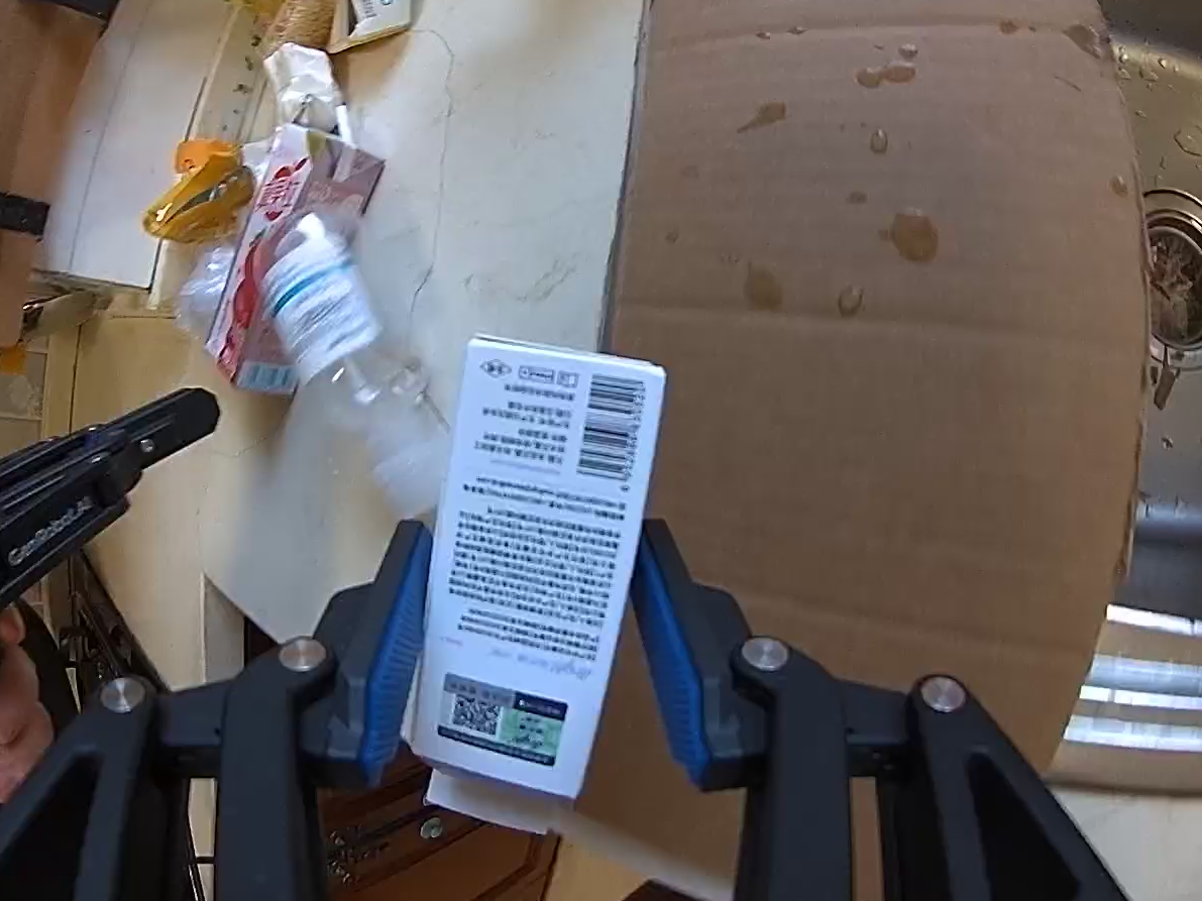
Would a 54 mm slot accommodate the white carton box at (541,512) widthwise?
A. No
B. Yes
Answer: B.
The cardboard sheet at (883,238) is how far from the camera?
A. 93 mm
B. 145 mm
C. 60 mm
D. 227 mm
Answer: B.
